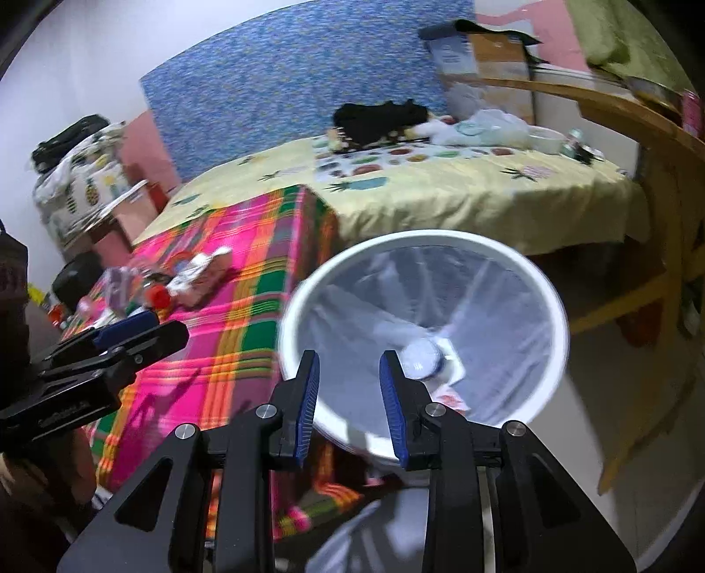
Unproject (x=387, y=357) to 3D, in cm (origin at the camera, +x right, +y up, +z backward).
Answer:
(1.8, -2.7, -11.2)

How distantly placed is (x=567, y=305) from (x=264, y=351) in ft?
3.12

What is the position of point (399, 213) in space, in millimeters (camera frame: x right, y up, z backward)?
(120, 172, -565)

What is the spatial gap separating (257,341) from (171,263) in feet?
0.66

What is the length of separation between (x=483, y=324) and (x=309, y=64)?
1442 millimetres

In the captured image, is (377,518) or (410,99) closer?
(377,518)

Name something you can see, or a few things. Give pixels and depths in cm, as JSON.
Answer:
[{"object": "white bin", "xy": [423, 335], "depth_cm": 36.3}, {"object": "white bottle", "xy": [423, 359], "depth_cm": 32.1}]

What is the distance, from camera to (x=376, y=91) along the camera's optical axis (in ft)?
3.69

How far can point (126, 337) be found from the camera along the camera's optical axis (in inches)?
6.21

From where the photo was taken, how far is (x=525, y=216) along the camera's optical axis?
1.726 ft

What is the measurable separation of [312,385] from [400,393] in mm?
34

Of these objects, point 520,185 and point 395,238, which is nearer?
point 395,238

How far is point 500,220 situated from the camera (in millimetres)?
542

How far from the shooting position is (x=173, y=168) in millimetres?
1312

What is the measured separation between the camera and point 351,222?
57.7cm

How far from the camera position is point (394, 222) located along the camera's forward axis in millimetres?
576

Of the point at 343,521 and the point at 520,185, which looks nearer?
the point at 343,521

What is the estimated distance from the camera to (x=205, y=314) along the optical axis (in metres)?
0.28
